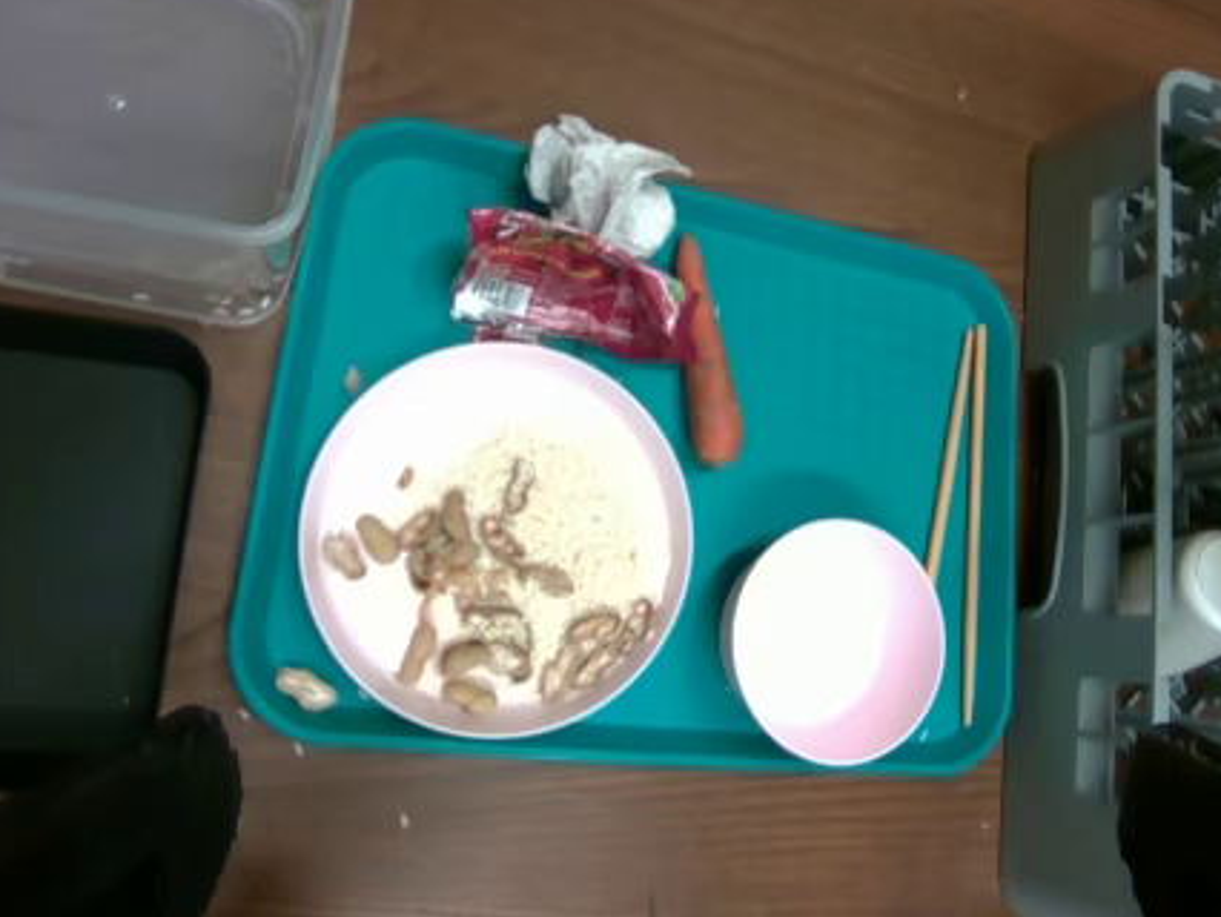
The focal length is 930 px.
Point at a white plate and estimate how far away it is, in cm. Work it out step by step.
Location: (480, 388)
Edge pixels: (356, 679), (635, 400)
Size in pixels = √((635 − 356)² + (679 − 400)²) = 395 px
Actual size ≈ 18.5 cm
Depth = focal length × actual size ÷ size in pixels = 930 × 18.5 ÷ 395 = 43.6 cm
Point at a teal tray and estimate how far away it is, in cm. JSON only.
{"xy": [846, 302], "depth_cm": 55.6}
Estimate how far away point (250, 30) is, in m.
0.460
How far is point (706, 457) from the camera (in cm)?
48.5
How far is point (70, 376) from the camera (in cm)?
40.7
